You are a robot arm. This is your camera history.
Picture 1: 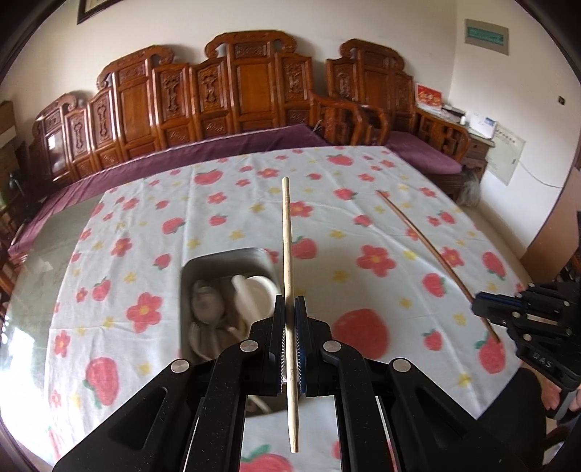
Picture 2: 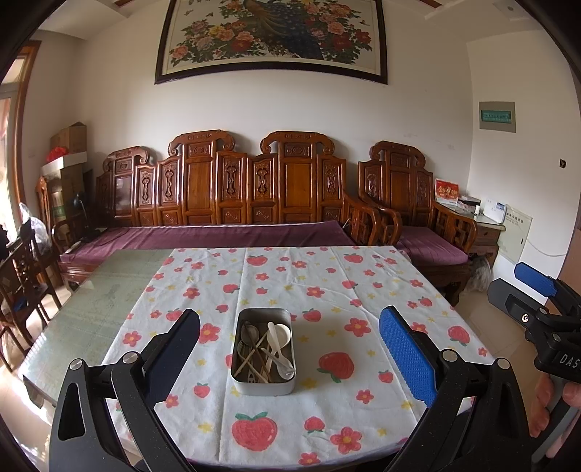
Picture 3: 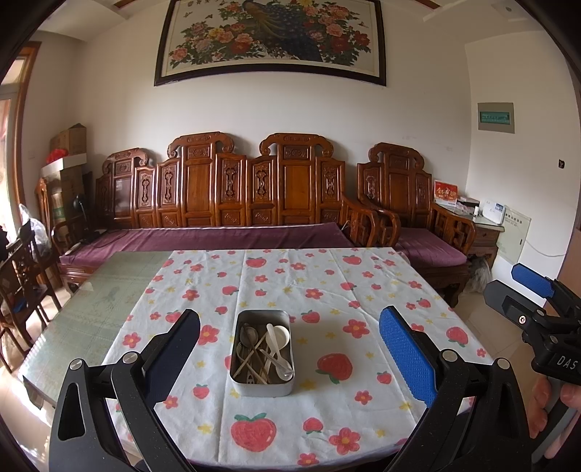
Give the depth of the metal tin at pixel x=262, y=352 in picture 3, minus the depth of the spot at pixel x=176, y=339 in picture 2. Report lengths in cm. 36.3
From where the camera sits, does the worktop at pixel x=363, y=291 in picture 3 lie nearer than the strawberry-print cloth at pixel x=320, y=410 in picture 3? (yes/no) no
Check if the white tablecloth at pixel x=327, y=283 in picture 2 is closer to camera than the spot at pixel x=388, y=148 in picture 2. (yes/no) yes
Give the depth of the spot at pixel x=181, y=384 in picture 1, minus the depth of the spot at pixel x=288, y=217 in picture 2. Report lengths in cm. -150.3
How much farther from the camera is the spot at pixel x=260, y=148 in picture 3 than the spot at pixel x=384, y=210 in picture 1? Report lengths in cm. 99.2
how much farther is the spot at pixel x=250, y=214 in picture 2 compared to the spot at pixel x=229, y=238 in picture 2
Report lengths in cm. 24.1
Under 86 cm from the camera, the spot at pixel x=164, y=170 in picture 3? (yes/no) no
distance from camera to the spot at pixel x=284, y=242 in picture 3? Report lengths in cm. 127.4
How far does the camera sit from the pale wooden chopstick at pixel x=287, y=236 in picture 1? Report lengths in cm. 15.3
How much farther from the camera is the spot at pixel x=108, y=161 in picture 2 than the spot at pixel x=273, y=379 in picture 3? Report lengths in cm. 93.0
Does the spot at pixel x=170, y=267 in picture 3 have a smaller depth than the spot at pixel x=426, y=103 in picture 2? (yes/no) yes
